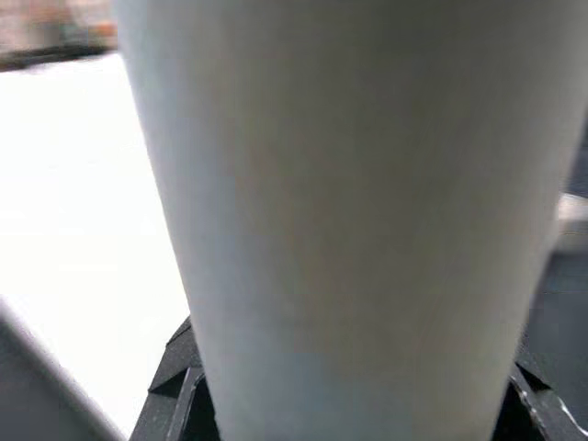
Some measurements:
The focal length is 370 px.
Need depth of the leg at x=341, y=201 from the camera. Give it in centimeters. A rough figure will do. About 5 centimeters
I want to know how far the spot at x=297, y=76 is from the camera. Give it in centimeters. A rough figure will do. About 4 centimeters
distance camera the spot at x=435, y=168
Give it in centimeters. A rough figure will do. About 4 centimeters
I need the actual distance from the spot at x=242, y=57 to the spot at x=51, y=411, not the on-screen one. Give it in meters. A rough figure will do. About 0.20 meters
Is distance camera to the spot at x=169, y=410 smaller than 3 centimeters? No
